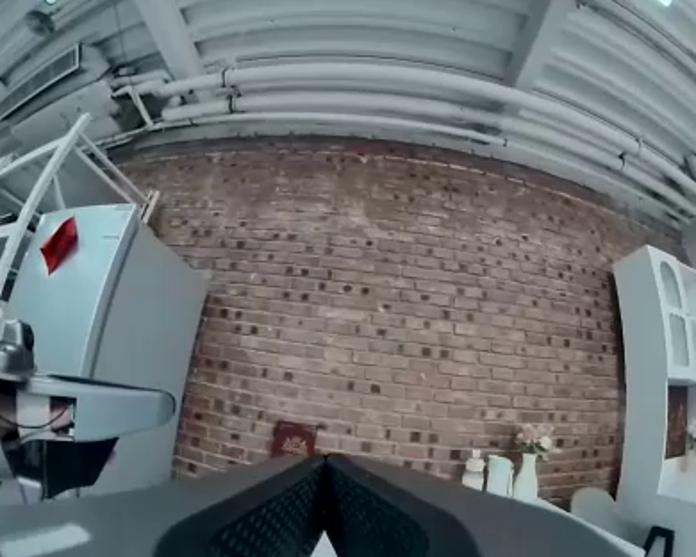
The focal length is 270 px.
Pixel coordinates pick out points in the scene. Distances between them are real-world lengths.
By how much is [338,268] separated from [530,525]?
117.4 cm

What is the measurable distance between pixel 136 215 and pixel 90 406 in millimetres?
748

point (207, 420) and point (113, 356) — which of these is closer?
point (113, 356)

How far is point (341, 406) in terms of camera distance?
97.5cm

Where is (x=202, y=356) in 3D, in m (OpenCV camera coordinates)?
(-0.635, 0.326, 1.044)

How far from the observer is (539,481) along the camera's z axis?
832 millimetres

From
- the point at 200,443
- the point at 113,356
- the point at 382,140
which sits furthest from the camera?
the point at 382,140

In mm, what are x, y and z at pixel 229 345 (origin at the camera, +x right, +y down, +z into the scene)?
(-510, 279, 1066)

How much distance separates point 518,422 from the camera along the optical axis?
941 millimetres

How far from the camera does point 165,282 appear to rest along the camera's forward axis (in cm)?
79.1

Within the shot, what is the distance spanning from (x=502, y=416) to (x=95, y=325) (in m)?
1.430

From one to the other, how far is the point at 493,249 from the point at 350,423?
1045 mm

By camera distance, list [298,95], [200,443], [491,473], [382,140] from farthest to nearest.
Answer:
1. [382,140]
2. [298,95]
3. [200,443]
4. [491,473]

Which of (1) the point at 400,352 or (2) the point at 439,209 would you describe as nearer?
(1) the point at 400,352

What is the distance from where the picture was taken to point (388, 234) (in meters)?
1.281

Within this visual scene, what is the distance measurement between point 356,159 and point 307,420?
133.9 centimetres

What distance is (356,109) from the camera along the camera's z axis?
1.351m

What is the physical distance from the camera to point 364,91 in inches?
51.75

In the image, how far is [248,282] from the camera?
1.182 metres

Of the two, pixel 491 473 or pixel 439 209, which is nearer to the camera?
pixel 491 473

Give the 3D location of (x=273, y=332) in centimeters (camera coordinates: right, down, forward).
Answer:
(-31.2, 22.5, 109.0)

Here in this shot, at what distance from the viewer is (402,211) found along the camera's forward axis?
1335mm

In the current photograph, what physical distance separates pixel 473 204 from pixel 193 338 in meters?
1.490
